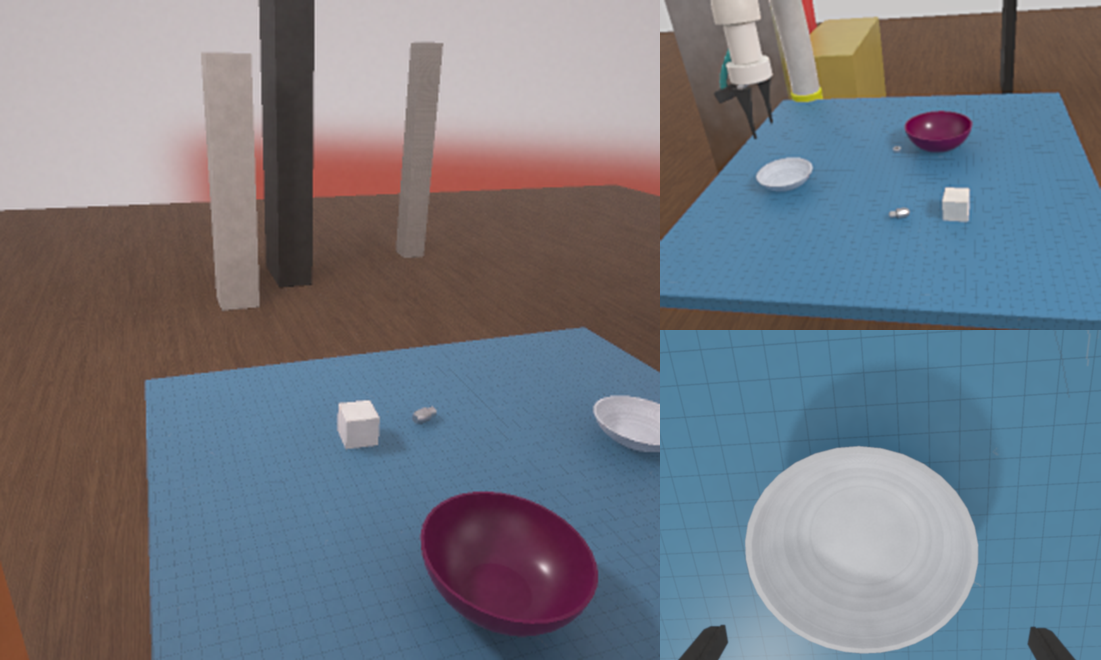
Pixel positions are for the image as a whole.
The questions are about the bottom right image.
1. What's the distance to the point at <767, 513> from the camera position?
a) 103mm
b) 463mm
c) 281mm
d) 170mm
d) 170mm
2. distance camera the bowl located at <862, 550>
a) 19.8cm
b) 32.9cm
a) 19.8cm
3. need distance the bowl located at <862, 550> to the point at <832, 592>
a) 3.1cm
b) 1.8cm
a) 3.1cm
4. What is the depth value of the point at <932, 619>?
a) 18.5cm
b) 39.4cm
a) 18.5cm
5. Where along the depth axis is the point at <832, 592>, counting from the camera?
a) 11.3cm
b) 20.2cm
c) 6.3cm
b) 20.2cm
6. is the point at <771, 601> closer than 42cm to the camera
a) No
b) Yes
b) Yes
